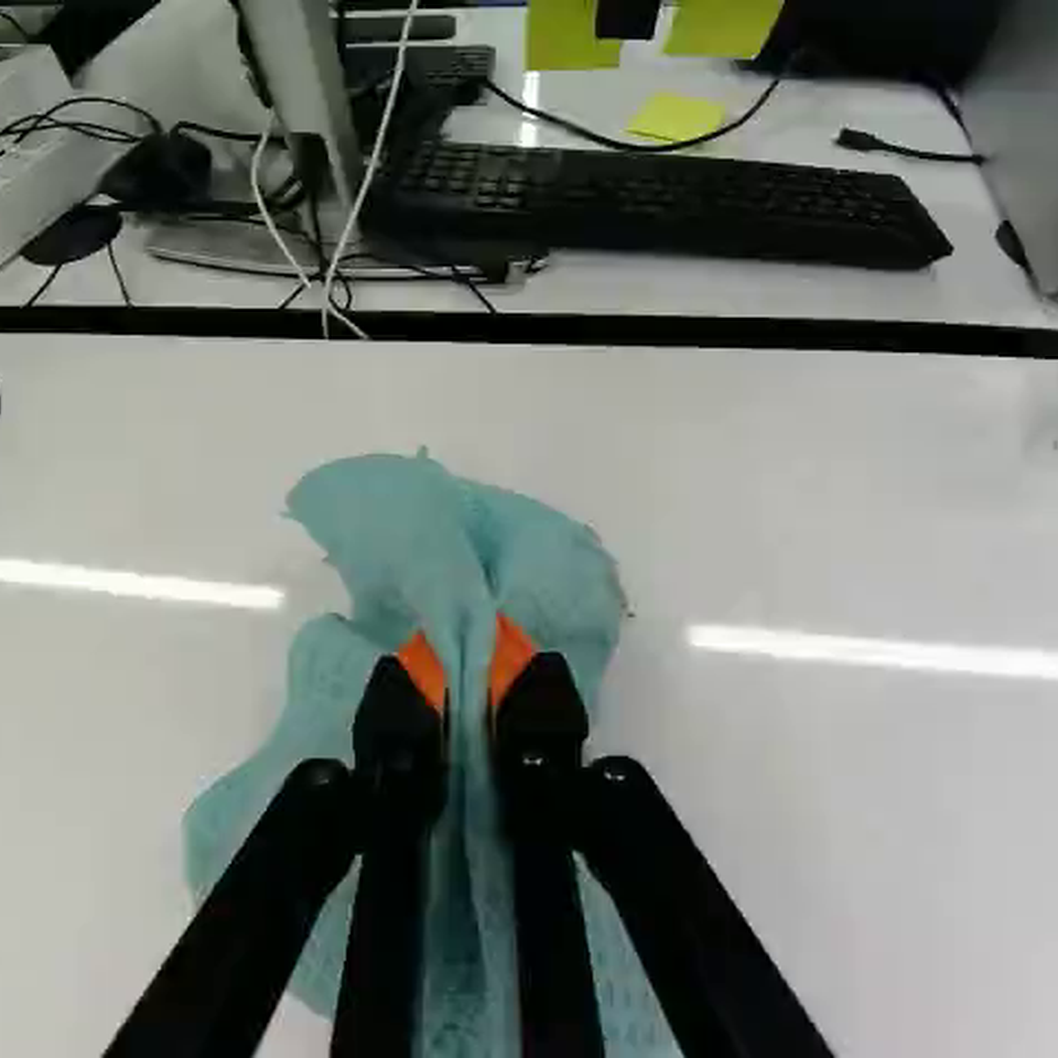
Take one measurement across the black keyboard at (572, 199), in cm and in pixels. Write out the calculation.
Actual span ≈ 43.1 cm
Opposite edges: (373, 187), (934, 221)
Apparent span = √((934 - 373)² + (221 - 187)²) = 562 px
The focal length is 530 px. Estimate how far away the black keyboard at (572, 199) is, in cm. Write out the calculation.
Depth = focal length · actual span / apparent span = 530 · 43.1 / 562 = 40.6 cm
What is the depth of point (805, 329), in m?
0.379
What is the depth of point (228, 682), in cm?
27.2
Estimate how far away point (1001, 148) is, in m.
0.428
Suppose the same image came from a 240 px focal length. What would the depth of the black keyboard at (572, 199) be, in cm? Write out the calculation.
Depth = focal length · actual span / apparent span = 240 · 43.1 / 562 = 18.4 cm
